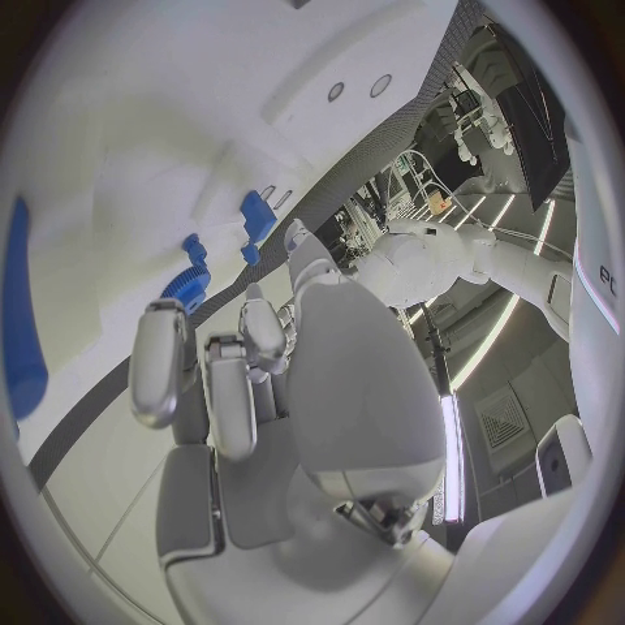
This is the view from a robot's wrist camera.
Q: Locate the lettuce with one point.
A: Not in this picture
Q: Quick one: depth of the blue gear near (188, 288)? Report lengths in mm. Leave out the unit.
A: 145
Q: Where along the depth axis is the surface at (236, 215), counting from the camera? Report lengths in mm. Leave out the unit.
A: 131
